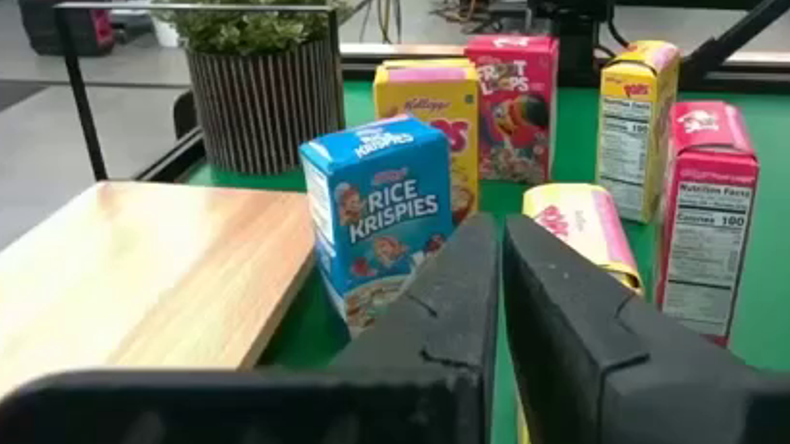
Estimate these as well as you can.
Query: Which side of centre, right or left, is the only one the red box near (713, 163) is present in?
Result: Right
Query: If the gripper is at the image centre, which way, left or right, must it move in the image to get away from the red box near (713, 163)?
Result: Left
